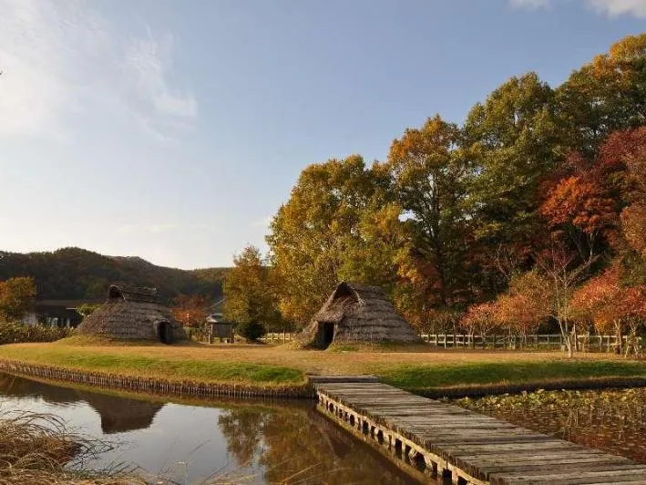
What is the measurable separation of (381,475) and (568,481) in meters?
4.25

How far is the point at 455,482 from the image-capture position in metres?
9.47

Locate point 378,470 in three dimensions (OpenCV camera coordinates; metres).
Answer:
(1.19, 4.90, 11.33)

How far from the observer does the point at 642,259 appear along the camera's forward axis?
1302 inches

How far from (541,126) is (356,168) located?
15.4m

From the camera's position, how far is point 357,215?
43.6 m

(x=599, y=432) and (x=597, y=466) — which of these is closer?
(x=597, y=466)

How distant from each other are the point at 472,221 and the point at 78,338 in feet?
102

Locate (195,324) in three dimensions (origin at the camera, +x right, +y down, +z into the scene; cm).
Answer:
(-1652, 1057, 6866)

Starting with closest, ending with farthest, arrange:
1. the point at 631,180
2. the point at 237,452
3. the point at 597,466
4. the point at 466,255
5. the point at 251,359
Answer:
the point at 597,466
the point at 237,452
the point at 251,359
the point at 631,180
the point at 466,255

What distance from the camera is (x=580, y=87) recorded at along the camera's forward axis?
4706 centimetres

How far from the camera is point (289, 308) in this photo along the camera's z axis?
1711 inches

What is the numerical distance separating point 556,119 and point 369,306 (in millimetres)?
24408

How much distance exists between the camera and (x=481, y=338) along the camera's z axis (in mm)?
38204

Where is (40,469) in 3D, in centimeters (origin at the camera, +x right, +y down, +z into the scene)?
(-446, 357, 839)

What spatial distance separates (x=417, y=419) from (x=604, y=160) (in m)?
35.0

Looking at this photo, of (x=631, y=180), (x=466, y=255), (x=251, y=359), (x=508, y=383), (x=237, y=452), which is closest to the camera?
(x=237, y=452)

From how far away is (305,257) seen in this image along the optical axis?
4505cm

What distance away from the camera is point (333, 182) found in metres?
45.3

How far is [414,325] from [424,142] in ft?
53.0

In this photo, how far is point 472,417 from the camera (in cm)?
1283

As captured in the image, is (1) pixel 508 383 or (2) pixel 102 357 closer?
(1) pixel 508 383

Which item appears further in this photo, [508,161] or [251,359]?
[508,161]
